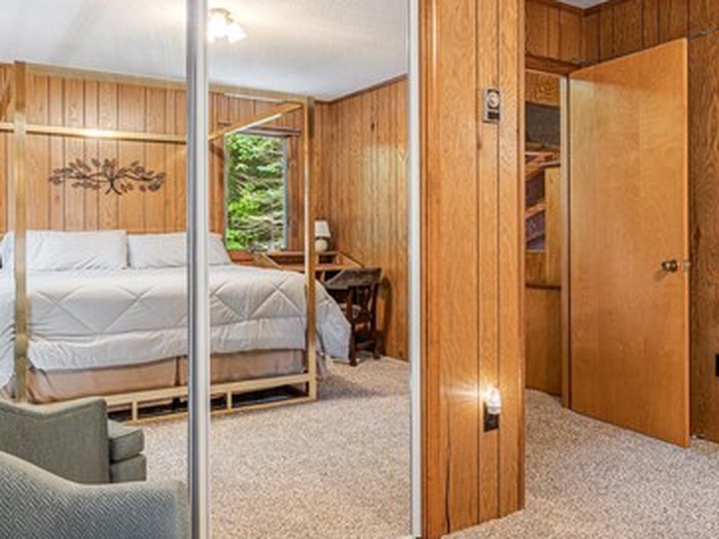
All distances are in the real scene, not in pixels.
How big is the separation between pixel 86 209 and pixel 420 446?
1349 millimetres

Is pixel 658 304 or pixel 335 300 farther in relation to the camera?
pixel 658 304

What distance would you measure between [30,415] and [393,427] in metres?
1.15

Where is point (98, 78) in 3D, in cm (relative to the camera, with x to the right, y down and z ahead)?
(-75, -56, 198)

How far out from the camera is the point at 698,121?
3.38m

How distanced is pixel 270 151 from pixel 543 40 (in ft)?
7.67

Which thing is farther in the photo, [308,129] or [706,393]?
[706,393]

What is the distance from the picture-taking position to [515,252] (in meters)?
2.55

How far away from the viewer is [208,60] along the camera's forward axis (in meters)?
2.01

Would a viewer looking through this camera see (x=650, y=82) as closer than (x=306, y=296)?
No

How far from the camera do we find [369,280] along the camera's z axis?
2449 millimetres

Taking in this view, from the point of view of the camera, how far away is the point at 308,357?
243 cm

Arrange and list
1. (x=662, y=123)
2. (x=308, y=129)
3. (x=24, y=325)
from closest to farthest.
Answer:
1. (x=24, y=325)
2. (x=308, y=129)
3. (x=662, y=123)

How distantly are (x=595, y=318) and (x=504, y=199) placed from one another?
1562mm

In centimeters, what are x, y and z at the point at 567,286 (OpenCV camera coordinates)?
(126, 10, 396)

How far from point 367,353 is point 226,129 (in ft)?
3.14

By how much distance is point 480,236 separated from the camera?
245 cm

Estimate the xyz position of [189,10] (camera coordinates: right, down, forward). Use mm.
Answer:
(-499, -767, 1993)

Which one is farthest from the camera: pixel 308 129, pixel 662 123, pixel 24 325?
pixel 662 123

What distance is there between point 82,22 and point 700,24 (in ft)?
9.83

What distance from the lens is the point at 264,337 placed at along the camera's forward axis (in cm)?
228

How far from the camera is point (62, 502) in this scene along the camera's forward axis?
4.63 feet

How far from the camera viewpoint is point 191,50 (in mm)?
1993
